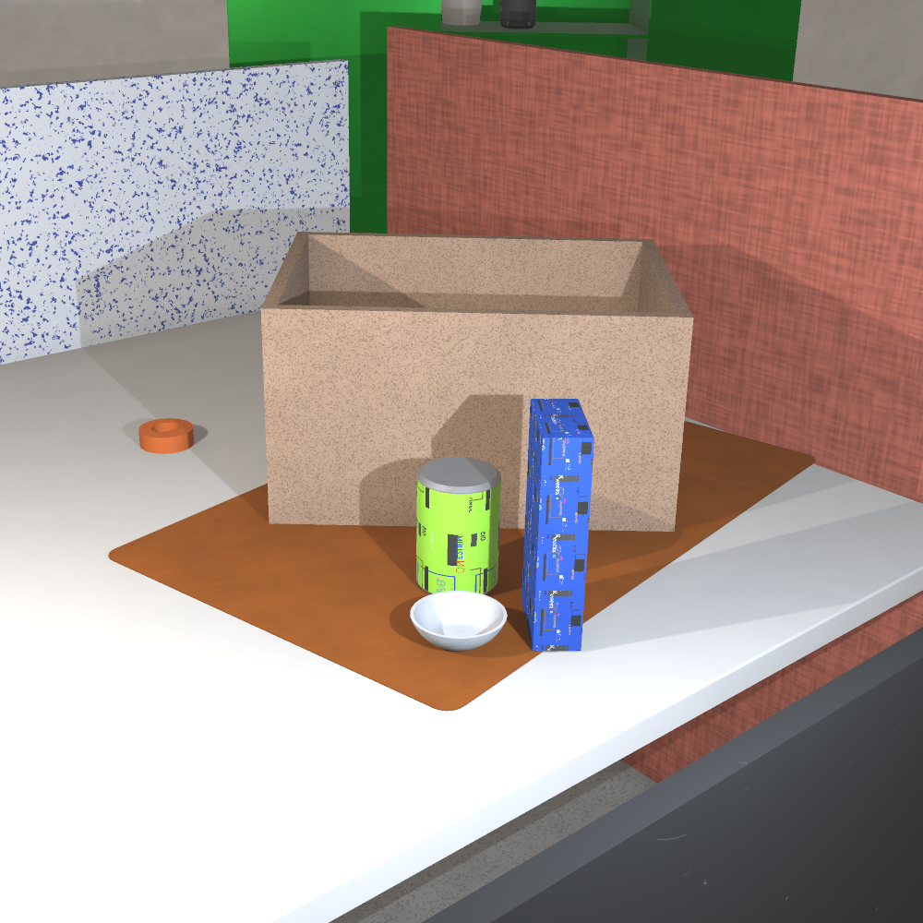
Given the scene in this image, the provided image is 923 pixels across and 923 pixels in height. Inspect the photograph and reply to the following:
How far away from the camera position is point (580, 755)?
3.317 feet

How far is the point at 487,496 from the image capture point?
1.184 meters

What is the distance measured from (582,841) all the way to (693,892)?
101 mm

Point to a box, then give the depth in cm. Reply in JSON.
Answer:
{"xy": [557, 523], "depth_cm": 109.3}

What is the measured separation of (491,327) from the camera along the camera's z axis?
127.3 centimetres

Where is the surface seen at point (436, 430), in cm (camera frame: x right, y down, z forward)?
(-2.4, -3.0, 131.4)

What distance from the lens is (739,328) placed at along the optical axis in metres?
1.682

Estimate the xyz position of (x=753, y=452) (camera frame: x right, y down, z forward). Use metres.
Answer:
(0.330, -0.010, 1.548)

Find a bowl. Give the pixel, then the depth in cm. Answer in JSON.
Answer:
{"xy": [458, 619], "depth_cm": 117.4}

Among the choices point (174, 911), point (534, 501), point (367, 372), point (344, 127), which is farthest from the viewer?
point (344, 127)

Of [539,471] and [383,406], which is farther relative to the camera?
[383,406]

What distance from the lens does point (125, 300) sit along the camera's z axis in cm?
186.4

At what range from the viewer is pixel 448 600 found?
1.179 m

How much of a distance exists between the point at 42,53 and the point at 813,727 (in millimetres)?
3156

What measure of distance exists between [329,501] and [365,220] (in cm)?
116.8

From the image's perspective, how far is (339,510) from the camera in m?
1.347

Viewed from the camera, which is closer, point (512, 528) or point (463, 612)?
point (463, 612)

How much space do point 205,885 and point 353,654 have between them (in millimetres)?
291

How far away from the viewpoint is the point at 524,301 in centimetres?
156.0
